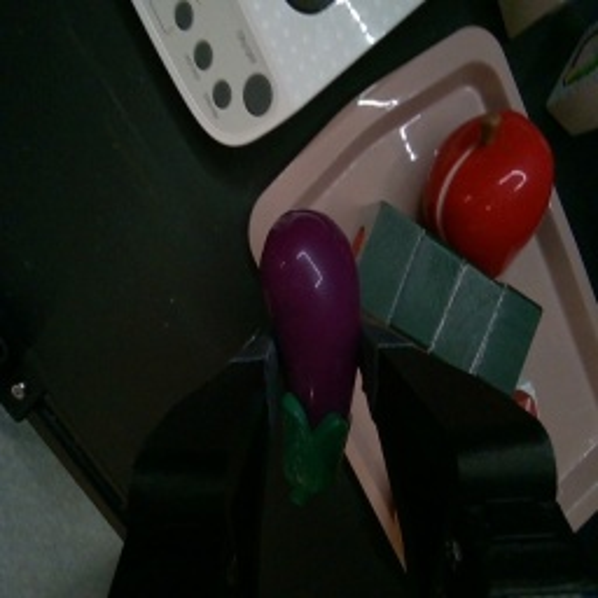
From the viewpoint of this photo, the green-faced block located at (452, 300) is 0.18 meters away.
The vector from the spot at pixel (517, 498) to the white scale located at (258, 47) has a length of 0.18 meters.
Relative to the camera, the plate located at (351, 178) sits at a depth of 0.20 meters.
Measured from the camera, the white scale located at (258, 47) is 0.19 meters away.
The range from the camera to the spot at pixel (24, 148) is 0.19 meters.
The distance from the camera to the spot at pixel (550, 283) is 0.22 meters.
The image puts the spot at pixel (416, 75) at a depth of 0.19 meters.
